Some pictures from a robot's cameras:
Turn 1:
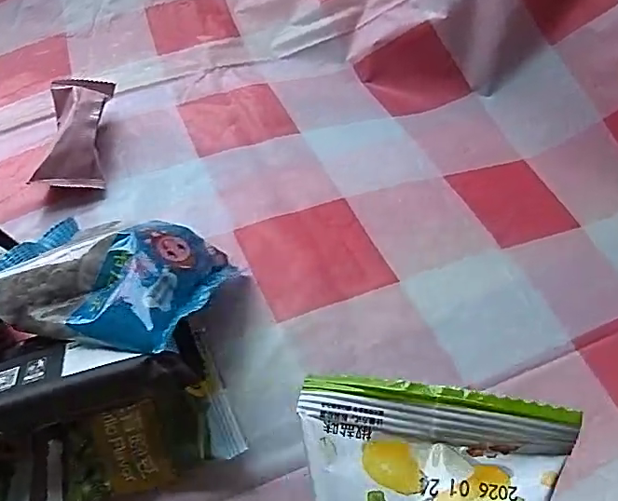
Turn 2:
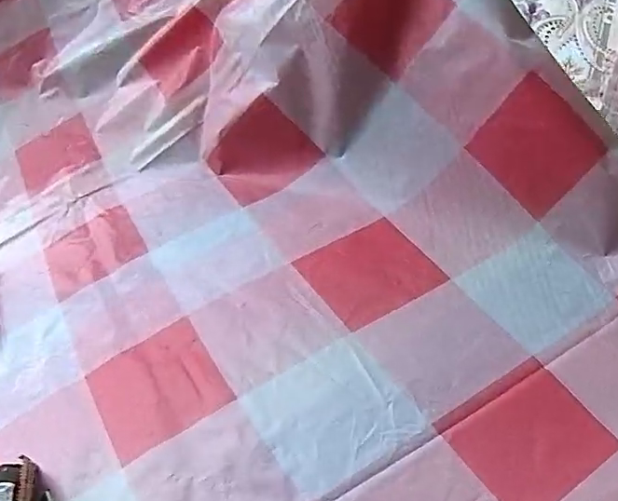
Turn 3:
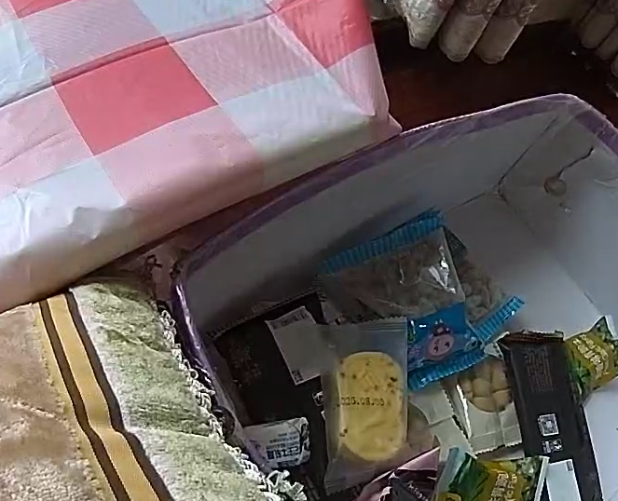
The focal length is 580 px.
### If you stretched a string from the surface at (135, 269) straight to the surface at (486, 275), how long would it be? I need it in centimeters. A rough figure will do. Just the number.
25

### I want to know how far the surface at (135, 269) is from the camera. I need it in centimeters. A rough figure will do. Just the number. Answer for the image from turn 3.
21

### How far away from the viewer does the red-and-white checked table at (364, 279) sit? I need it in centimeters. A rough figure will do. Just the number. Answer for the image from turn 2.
27

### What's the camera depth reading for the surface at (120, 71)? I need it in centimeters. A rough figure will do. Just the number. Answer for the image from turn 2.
40

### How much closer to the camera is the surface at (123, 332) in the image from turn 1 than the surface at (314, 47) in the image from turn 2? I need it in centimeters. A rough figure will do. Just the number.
14

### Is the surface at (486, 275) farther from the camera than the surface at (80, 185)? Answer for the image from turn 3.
yes

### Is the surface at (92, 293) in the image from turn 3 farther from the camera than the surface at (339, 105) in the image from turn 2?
no

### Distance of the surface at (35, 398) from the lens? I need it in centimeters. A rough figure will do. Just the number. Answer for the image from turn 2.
24

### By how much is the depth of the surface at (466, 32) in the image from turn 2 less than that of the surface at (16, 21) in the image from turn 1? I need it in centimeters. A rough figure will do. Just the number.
8

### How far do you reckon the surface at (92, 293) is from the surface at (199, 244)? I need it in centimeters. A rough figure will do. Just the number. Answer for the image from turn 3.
6

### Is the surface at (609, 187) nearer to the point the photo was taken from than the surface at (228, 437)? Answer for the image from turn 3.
no

